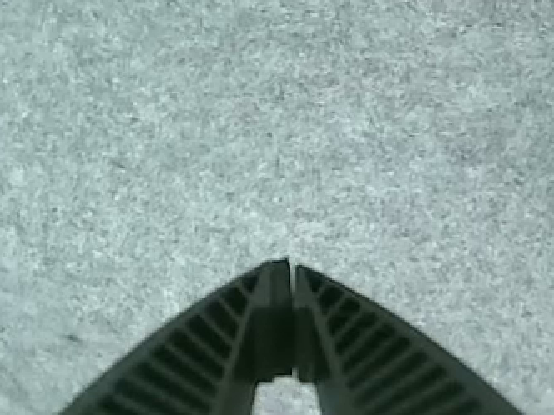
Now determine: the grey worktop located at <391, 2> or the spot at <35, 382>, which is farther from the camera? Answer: the spot at <35, 382>
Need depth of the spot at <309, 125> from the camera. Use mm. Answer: 291 millimeters
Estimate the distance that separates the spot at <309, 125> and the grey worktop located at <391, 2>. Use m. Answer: 0.056 meters
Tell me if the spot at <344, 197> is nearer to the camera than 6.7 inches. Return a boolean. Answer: false
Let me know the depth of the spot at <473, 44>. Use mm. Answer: 268 millimeters
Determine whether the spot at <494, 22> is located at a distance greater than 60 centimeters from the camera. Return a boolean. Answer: false
